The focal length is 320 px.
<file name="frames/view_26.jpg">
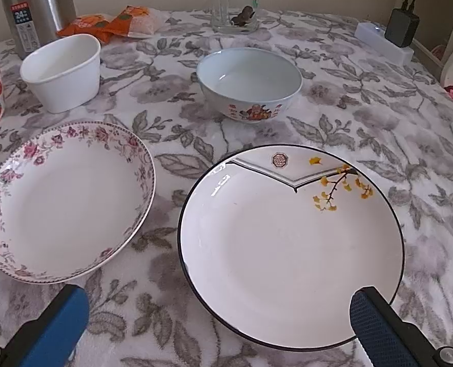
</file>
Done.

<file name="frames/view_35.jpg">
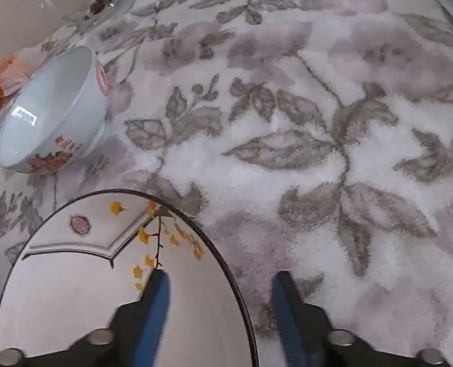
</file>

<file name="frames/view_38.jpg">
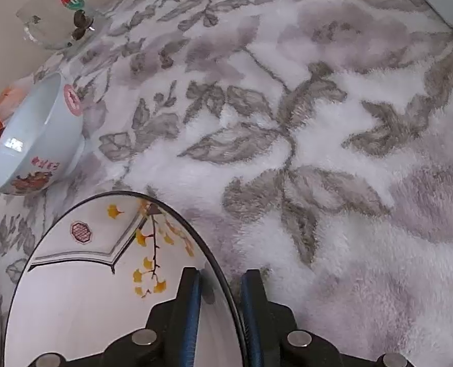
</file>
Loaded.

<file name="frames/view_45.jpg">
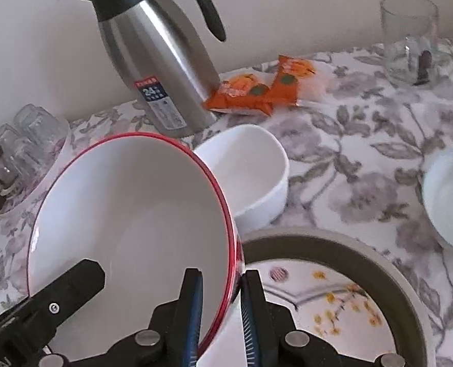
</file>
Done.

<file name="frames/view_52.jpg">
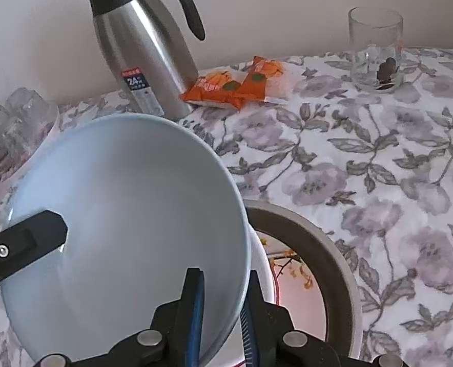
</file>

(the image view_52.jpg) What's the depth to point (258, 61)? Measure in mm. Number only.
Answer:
487
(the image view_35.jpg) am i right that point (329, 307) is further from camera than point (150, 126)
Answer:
no
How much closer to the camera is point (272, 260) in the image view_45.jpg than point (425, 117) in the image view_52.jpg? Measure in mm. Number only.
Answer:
119
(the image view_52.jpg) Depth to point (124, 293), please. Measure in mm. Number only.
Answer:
139
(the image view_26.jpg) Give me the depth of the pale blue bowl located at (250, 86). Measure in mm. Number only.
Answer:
360
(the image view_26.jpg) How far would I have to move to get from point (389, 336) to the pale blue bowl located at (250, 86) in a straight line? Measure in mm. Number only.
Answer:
329
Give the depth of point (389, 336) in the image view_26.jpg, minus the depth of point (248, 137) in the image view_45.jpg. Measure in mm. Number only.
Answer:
-274
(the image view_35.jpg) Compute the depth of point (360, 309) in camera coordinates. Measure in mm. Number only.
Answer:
114
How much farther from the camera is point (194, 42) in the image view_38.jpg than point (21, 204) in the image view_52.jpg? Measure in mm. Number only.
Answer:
101
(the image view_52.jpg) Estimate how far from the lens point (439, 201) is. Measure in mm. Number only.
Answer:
297
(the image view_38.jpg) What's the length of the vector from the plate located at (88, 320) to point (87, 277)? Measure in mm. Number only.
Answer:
27
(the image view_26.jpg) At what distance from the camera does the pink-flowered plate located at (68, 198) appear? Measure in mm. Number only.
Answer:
275
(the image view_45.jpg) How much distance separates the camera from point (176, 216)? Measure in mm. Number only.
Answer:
161
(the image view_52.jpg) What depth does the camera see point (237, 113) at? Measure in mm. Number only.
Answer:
473
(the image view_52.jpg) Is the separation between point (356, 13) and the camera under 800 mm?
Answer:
yes
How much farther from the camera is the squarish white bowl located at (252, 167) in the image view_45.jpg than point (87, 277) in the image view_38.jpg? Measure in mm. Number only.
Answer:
195
